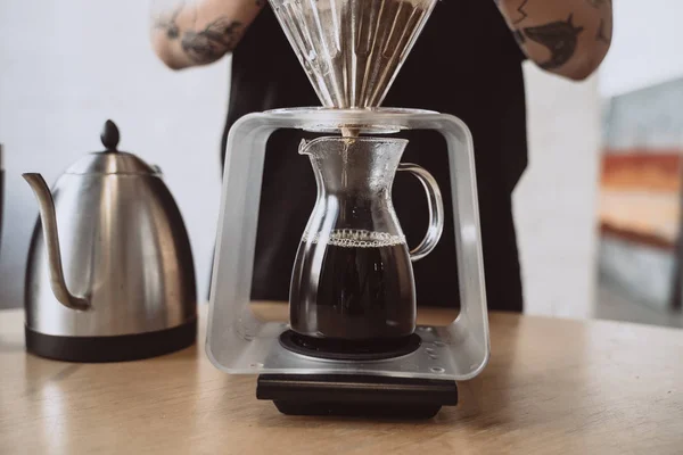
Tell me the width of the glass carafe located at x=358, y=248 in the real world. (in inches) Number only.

4

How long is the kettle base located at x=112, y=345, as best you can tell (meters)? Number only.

0.14

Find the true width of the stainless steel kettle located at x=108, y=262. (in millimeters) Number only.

132

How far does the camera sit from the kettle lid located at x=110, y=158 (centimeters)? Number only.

82

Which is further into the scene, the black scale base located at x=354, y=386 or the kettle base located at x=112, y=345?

kettle base

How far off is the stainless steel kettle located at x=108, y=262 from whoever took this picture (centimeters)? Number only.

79

